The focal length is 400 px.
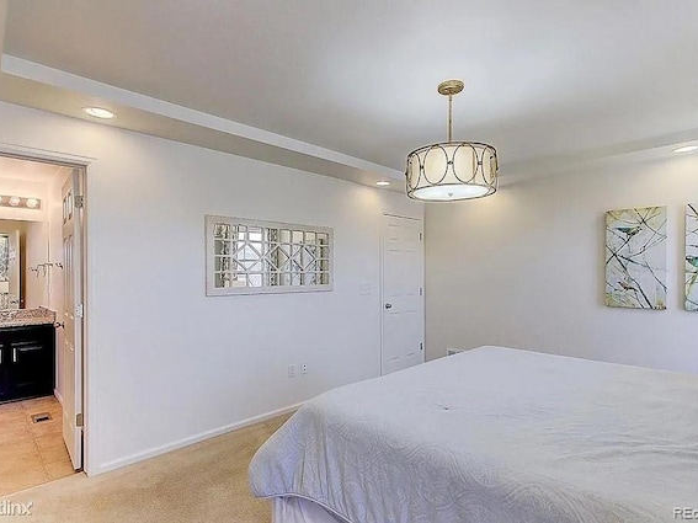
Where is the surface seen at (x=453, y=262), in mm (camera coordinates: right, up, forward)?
(1290, -15, 4861)

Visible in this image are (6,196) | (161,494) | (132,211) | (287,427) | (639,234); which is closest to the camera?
(287,427)

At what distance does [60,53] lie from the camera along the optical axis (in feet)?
6.54

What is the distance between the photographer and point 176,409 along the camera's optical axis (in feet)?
9.77

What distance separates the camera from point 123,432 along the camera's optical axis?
271cm

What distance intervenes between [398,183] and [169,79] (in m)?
2.66

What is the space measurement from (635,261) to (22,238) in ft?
21.5

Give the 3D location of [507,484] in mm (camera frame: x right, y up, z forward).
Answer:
(464, -649, 1149)

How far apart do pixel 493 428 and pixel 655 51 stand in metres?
2.00

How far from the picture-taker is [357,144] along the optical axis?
343 centimetres

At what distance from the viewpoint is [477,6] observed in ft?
5.34

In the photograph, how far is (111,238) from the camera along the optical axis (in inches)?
105

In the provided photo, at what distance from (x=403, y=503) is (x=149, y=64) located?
2339mm

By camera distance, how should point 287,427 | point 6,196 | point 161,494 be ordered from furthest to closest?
point 6,196 → point 161,494 → point 287,427

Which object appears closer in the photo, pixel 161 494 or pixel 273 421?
pixel 161 494

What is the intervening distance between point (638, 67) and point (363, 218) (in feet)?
9.15

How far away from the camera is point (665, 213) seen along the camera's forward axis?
11.0 feet

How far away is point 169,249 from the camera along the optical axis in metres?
2.96

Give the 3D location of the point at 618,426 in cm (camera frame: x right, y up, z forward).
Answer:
(104, -63, 151)

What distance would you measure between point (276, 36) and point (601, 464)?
210 centimetres

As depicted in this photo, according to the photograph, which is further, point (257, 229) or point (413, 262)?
point (413, 262)

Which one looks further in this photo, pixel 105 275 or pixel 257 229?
pixel 257 229

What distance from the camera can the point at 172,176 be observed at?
2.99m
